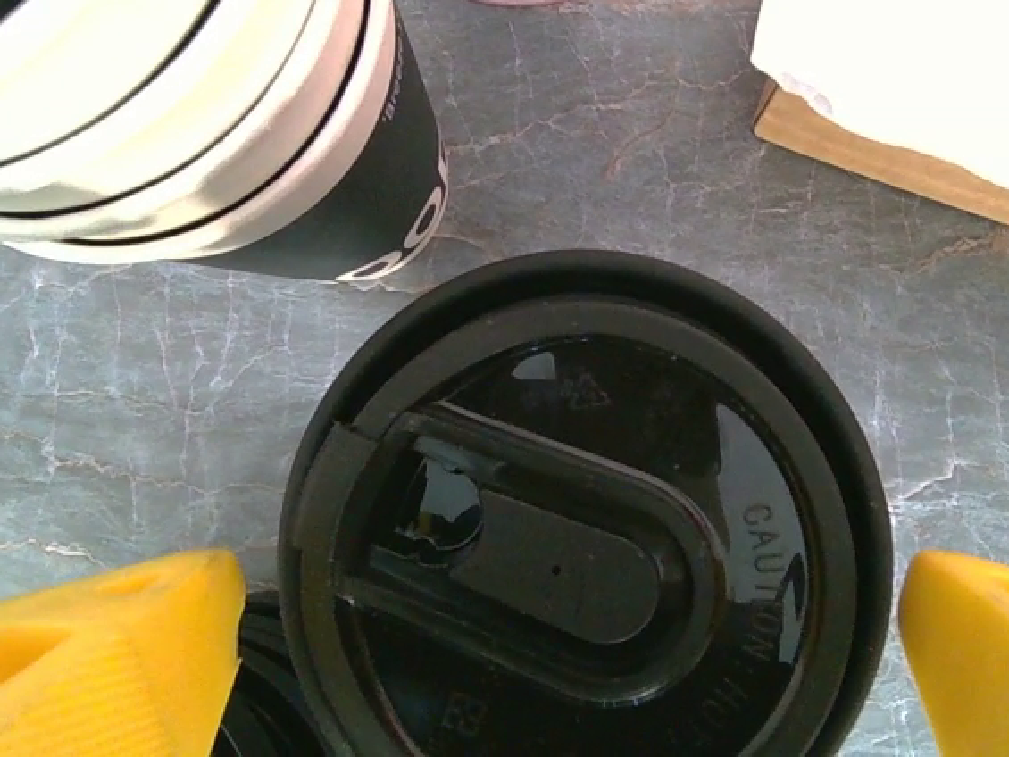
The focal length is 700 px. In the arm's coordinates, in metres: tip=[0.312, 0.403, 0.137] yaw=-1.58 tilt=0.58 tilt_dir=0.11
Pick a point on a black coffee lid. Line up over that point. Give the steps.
Black coffee lid: pixel (586, 524)
Spot straight below the gripper: (574, 585)
Offset right in the picture ≈ 0.002 m
Offset up in the picture ≈ 0.008 m
Picture right, in the arm's axes = (cos(yaw), sin(yaw)) = (cos(-1.58), sin(-1.58)) = (-0.009, -1.000)
Picture up, in the arm's axes = (-sin(yaw), cos(yaw)) = (1.000, -0.009)
Move = offset right * picture right + offset up * picture up = 0.002 * (-0.009, -1.000) + 0.008 * (1.000, -0.009) = (0.008, -0.002) m
New position = tip + move = (0.312, 0.403) + (0.008, -0.002) = (0.320, 0.401) m
Length of the move = sqrt(0.008^2 + (-0.002)^2) = 0.008 m
Lined up before moving (within 0.02 m)? 0.008 < 0.02, so yes
